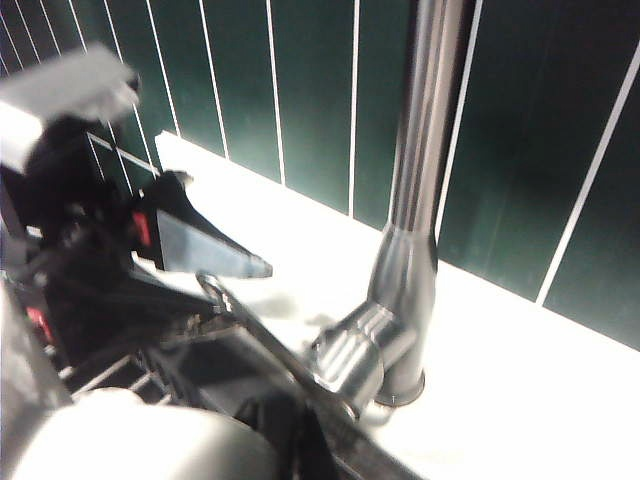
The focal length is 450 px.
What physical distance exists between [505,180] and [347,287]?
170 mm

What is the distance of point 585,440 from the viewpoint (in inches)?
11.35

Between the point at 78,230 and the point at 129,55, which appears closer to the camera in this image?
the point at 78,230

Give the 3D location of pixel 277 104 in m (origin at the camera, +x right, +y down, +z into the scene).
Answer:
(-0.039, -0.109, 0.370)

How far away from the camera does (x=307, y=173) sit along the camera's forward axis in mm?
387

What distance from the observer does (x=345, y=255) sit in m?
0.385

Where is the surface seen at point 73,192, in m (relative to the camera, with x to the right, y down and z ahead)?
(-0.123, -0.023, 0.224)

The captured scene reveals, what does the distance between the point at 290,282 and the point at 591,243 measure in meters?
0.236

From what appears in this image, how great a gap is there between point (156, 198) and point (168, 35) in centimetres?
24.8

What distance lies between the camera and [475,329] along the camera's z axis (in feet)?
1.088

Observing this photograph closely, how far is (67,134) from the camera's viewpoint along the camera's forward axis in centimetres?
18.9

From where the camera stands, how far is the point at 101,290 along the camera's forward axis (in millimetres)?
197

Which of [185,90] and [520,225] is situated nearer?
[520,225]

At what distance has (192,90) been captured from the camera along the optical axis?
43.7cm

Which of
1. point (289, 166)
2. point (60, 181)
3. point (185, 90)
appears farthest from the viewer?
point (185, 90)

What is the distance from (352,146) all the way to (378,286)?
12.8cm

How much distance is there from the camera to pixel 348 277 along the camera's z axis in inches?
15.53

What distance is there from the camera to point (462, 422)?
0.984ft

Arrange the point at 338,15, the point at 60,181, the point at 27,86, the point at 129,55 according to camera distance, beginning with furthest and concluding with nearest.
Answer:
the point at 129,55 → the point at 338,15 → the point at 60,181 → the point at 27,86

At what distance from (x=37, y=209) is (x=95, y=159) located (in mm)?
526

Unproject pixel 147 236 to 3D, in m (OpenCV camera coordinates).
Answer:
(-0.099, -0.001, 0.252)

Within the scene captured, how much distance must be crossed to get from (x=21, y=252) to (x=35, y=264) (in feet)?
0.041

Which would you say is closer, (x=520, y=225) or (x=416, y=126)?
(x=416, y=126)
